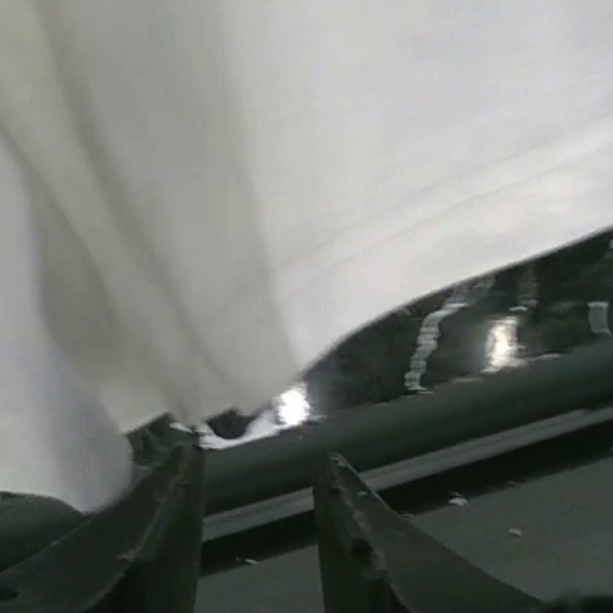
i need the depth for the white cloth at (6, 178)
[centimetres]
12.6 cm
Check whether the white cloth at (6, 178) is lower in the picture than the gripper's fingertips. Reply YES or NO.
NO
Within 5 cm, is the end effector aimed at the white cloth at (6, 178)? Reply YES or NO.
NO
